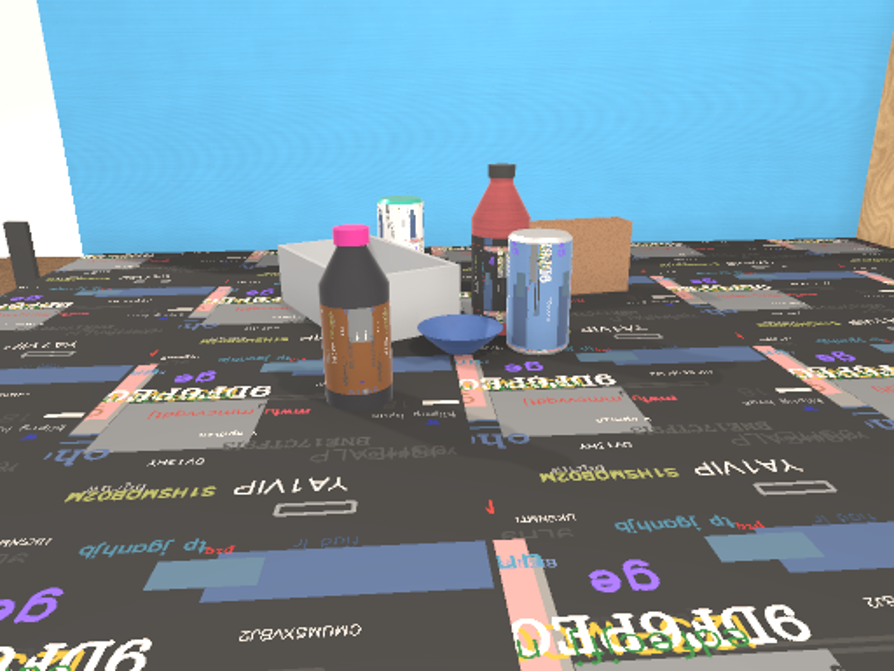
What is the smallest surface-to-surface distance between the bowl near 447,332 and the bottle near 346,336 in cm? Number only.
8.0

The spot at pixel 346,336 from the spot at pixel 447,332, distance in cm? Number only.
20.5

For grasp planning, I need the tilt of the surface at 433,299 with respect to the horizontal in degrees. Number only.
90

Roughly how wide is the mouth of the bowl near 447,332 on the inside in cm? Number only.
8.9

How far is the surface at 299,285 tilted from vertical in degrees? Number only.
0

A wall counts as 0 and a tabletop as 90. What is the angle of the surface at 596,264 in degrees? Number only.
0

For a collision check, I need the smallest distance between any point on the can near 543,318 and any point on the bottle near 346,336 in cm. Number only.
15.7

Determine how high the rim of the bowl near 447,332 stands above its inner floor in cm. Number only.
2.3

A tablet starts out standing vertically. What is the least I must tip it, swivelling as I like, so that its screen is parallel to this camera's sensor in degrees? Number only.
19

